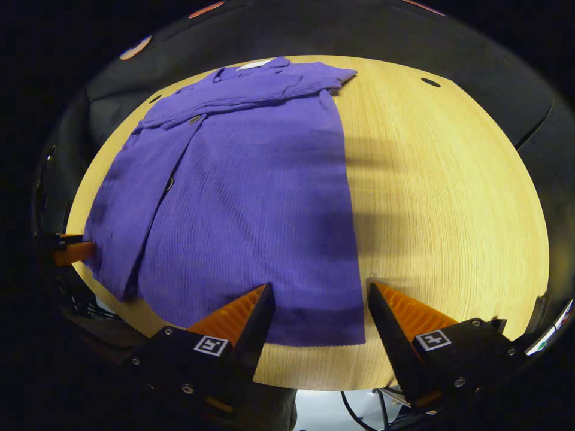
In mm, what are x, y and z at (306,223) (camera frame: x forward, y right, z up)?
(159, 16, -8)

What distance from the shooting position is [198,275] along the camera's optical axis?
0.154 m

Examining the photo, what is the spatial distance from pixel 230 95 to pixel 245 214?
0.232 meters

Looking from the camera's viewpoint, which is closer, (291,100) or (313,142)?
(313,142)

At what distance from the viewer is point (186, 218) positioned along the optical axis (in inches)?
6.93

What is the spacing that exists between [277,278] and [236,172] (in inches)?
4.85

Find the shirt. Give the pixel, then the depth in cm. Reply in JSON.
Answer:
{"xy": [253, 203], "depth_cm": 17.2}

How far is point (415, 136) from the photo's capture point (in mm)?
185

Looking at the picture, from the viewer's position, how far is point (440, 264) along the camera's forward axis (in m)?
0.125

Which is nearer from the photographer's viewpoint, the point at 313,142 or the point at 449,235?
the point at 449,235

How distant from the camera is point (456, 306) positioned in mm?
104

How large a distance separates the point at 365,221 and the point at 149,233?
0.225m

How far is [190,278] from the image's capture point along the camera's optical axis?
0.153 meters

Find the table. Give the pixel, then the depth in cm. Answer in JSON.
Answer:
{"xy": [444, 197], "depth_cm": 14.8}

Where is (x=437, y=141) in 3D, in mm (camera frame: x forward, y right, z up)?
(178, 190, 114)

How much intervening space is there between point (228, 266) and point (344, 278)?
0.315 ft

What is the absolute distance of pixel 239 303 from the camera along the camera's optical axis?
0.118 m

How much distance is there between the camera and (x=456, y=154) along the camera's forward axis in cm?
16.5
